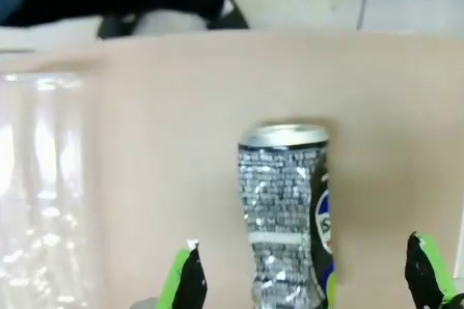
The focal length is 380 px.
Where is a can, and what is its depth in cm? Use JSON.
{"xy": [283, 173], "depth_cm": 19.6}
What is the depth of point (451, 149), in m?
0.234
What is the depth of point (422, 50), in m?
0.226
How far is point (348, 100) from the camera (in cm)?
23.4
